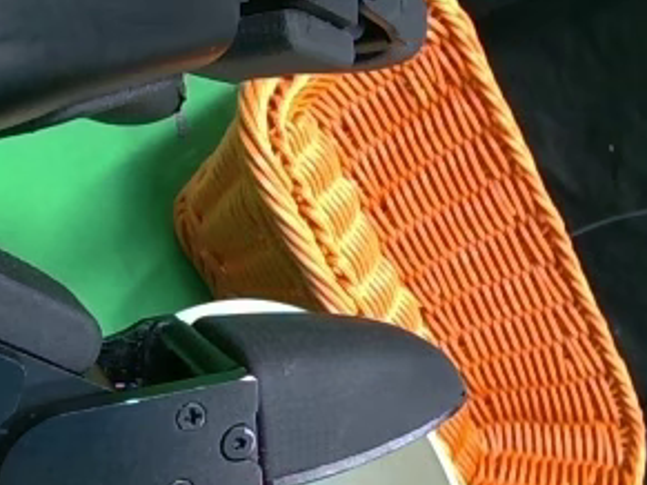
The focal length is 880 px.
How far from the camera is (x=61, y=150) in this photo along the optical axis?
325 mm

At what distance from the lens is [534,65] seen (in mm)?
881

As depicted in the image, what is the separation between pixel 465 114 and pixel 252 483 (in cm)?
37.1

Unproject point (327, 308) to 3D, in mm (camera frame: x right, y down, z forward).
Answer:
(1, 22, 294)

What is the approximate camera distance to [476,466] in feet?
1.569

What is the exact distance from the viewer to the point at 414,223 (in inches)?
18.12

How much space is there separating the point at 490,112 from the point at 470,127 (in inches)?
0.47

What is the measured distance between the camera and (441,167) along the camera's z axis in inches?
17.68

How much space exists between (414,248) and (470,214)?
3.4cm

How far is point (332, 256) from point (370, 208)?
0.166 metres

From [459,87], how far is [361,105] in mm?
48

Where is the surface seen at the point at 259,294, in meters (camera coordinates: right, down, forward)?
(-0.025, 0.020, 0.340)

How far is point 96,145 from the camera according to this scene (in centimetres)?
34.0

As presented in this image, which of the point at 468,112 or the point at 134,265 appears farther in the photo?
the point at 468,112

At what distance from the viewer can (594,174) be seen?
90.4 centimetres

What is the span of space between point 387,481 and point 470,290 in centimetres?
17.9

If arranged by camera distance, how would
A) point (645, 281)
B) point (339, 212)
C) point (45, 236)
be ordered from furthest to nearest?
point (645, 281) → point (339, 212) → point (45, 236)

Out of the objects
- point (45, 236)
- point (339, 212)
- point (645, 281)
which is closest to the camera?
point (45, 236)

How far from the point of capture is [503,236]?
0.456m

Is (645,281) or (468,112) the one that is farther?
(645,281)

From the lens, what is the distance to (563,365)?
475 millimetres

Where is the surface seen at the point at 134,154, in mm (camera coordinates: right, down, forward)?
(-77, -36, 355)
